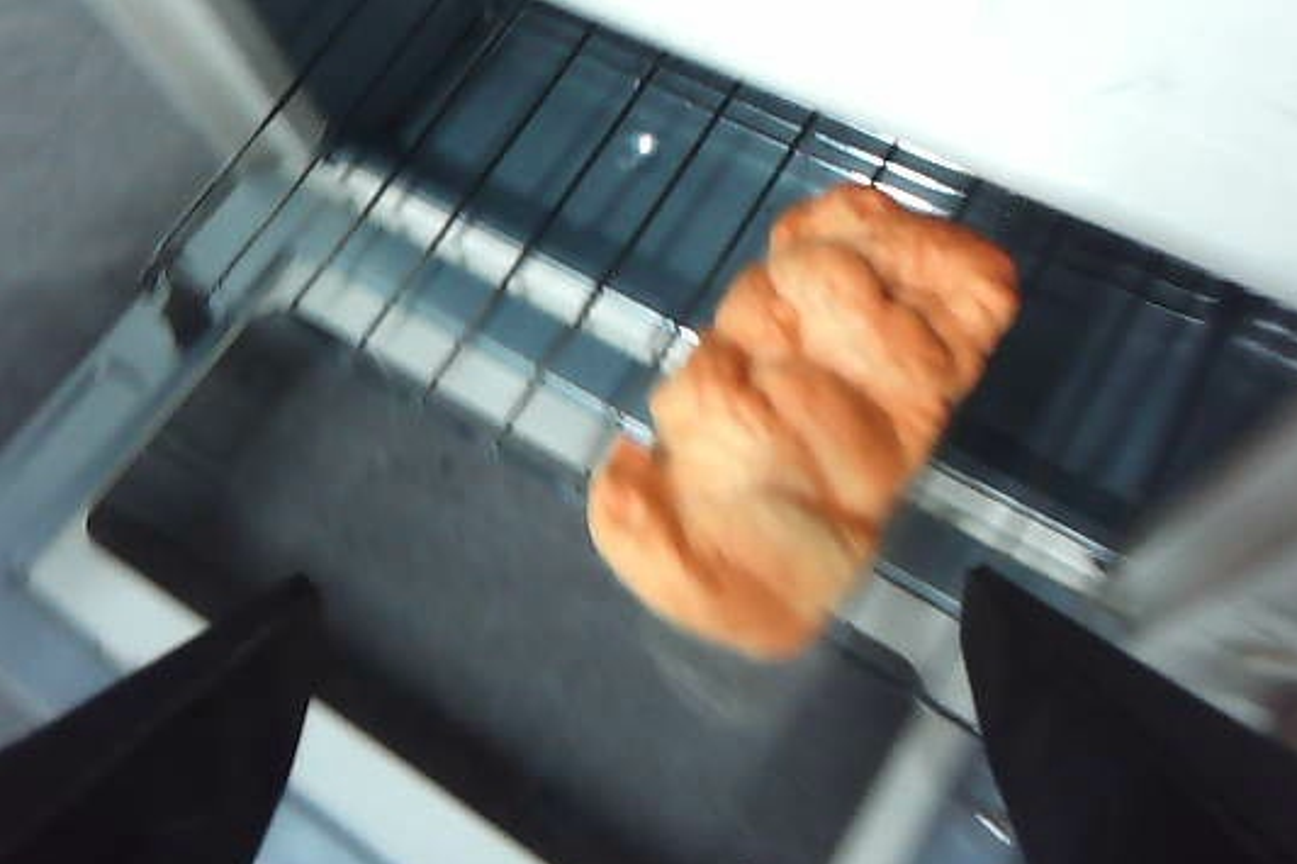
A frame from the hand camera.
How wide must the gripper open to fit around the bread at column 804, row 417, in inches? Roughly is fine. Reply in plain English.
The bread at column 804, row 417 has a width of 2 in.
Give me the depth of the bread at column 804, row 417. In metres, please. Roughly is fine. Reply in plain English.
The range from the camera to the bread at column 804, row 417 is 0.21 m.
